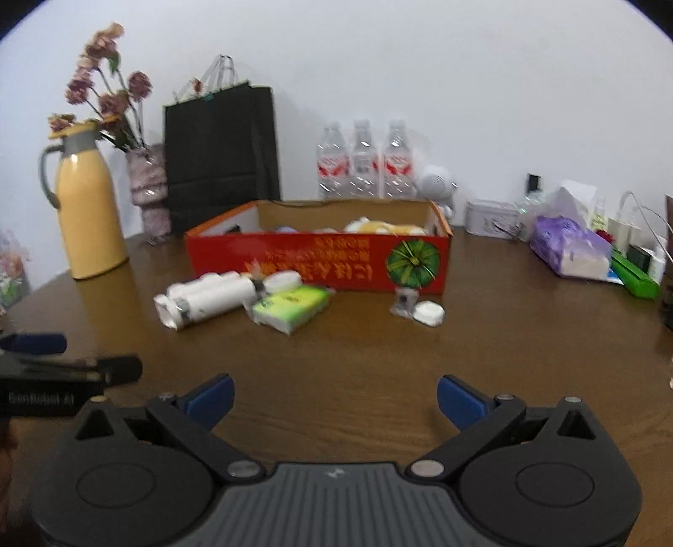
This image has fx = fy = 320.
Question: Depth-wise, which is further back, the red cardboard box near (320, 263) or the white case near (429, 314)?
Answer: red cardboard box

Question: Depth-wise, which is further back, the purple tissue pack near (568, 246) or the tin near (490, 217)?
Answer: tin

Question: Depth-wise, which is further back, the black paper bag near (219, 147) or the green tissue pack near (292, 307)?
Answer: black paper bag

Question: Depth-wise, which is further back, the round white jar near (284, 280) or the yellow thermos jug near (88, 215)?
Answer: yellow thermos jug

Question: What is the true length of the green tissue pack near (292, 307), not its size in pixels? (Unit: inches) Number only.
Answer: 2.9

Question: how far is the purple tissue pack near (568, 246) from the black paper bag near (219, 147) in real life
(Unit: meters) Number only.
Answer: 0.663

